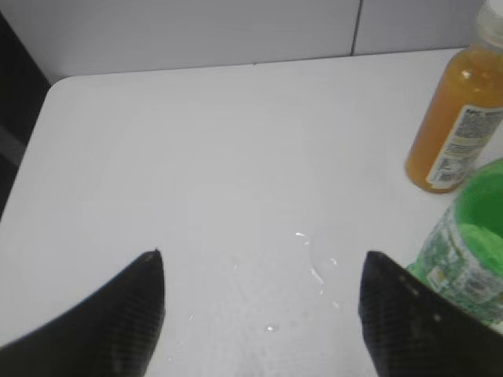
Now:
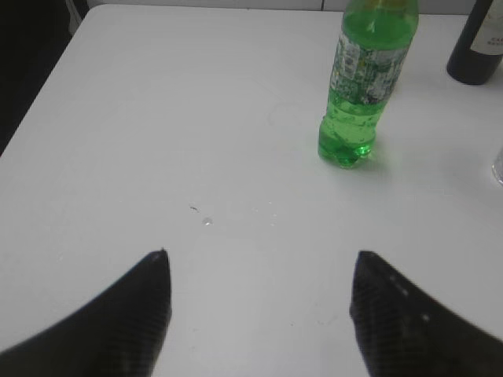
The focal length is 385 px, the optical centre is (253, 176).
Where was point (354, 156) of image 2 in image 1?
hidden
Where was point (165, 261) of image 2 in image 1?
on the gripper
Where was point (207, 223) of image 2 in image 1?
out of view
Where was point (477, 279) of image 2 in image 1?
out of view
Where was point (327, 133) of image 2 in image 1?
hidden
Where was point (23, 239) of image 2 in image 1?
out of view
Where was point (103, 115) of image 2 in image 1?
[82, 276]
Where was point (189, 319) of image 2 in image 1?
out of view
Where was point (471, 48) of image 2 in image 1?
out of view
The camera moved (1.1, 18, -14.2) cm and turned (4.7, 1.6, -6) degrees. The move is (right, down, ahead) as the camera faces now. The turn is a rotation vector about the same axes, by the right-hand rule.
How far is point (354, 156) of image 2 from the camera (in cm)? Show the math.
In image 1: hidden, so can't triangulate
Depth by eye ≈ 42.4 cm
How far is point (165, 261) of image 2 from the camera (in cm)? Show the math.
In image 1: it moves with the camera, so can't triangulate
Depth by eye ≈ 11.3 cm
